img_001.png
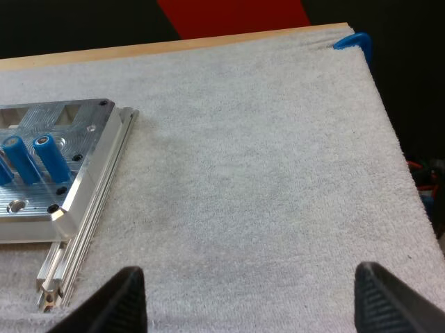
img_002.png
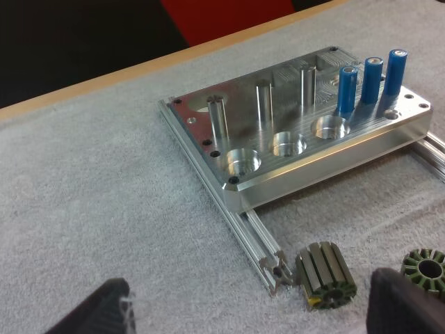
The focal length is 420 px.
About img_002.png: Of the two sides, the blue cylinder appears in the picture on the right.
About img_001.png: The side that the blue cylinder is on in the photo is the left.
